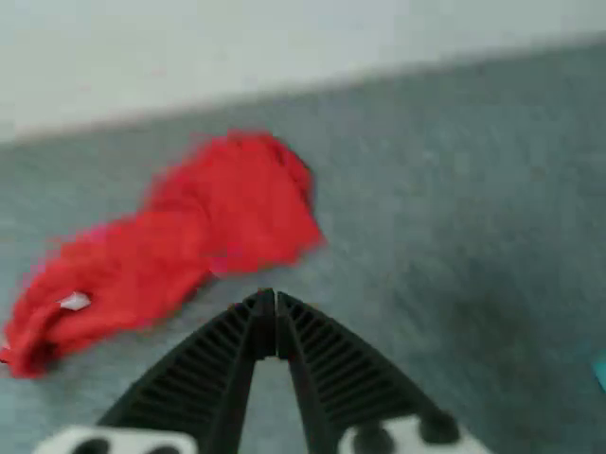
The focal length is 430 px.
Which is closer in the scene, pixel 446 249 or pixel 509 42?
pixel 446 249

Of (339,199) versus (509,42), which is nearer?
(339,199)

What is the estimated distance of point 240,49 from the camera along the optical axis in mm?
481

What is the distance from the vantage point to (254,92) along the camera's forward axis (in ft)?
1.733

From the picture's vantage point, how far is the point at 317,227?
402mm

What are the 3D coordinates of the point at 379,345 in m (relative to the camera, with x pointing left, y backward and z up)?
(-0.062, -0.342, -0.094)

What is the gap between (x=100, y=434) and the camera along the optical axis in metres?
0.072

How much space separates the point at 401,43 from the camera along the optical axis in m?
0.478

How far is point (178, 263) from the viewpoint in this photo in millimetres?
389

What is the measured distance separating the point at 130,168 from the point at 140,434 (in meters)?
0.481

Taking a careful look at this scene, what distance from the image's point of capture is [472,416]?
0.304 meters

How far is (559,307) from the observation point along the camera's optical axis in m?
0.328

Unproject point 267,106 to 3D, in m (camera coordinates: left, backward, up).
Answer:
(0.041, -0.515, 0.147)

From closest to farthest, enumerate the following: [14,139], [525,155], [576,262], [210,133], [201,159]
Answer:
[576,262] → [525,155] → [201,159] → [210,133] → [14,139]

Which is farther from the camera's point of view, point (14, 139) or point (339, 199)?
point (14, 139)

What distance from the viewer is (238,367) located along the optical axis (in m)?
0.099

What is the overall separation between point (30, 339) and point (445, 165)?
40.2cm

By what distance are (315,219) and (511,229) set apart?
0.570 ft

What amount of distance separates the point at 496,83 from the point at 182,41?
1.131ft

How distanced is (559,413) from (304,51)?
0.417 meters

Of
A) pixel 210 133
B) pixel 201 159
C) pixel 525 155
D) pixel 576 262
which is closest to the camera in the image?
pixel 576 262

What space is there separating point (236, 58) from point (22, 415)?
41.6 centimetres

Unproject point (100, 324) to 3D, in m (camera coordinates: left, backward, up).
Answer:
(0.171, -0.366, -0.082)
